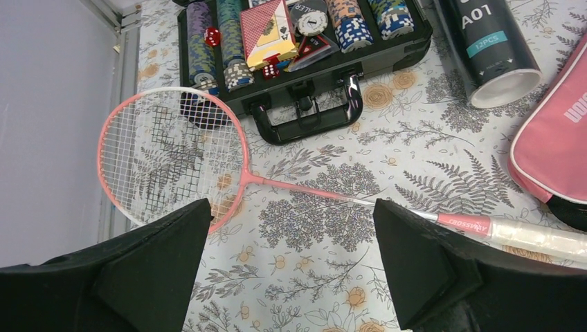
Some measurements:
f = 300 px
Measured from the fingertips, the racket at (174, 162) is 34 centimeters away.
